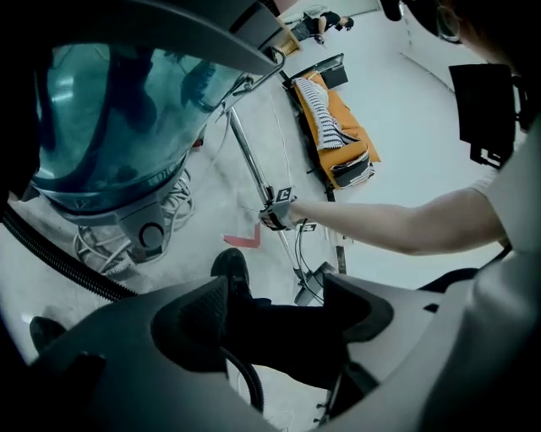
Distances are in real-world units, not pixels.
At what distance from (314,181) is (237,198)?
1063mm

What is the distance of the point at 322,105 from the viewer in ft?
3.453

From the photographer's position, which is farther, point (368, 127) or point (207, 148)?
point (368, 127)

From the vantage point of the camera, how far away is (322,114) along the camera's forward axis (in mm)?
1006

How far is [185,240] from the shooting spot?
0.911ft

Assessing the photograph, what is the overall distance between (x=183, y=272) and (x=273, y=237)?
1.219ft

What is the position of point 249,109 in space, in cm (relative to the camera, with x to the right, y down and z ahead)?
(-12.9, -63.4, 62.2)

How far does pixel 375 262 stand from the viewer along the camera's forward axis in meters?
1.146

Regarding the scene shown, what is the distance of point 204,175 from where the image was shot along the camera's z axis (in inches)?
13.90

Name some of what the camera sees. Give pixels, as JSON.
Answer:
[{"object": "black ribbed hose", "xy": [60, 261]}]

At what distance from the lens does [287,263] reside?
594 mm

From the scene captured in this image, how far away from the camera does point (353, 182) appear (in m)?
1.181

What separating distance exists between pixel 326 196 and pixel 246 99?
55.19 inches

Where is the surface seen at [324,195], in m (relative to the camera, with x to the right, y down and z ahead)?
(0.646, -0.253, 1.497)

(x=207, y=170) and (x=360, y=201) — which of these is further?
(x=360, y=201)

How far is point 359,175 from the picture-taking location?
106.7 centimetres

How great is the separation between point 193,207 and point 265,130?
2.166 ft

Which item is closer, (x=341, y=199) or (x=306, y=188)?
(x=306, y=188)
